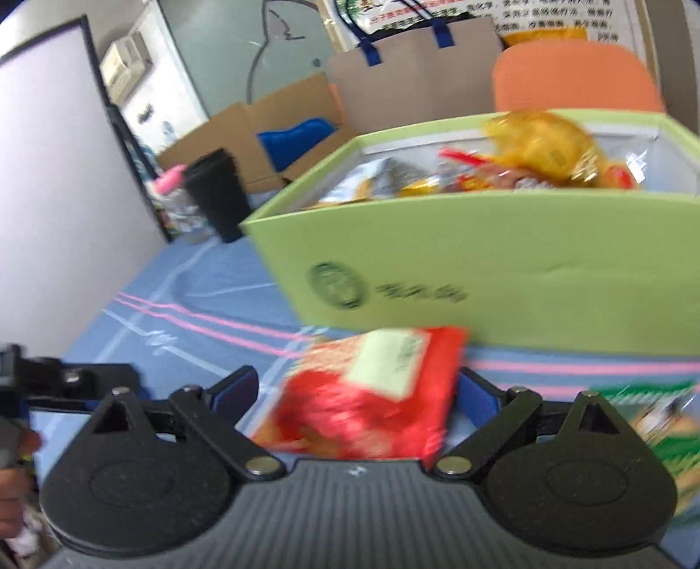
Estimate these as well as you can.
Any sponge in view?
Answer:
no
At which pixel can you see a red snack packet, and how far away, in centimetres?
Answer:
368,394, 13.8 cm
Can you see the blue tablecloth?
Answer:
yes
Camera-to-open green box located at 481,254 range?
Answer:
around 13.4 cm
